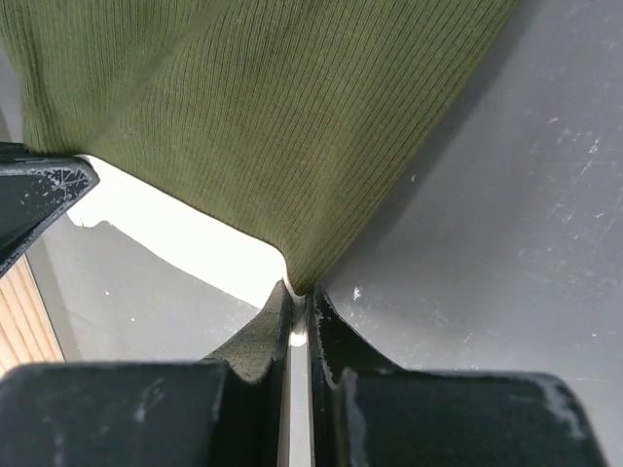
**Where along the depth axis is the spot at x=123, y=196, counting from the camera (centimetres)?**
16.0 centimetres

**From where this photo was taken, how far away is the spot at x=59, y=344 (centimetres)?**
29.2 centimetres

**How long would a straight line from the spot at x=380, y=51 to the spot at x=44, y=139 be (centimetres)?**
13.3 centimetres

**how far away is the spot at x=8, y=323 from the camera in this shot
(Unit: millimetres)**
246 millimetres

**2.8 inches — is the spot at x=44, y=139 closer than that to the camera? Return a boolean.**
false

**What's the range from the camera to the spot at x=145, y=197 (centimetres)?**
15.5 centimetres

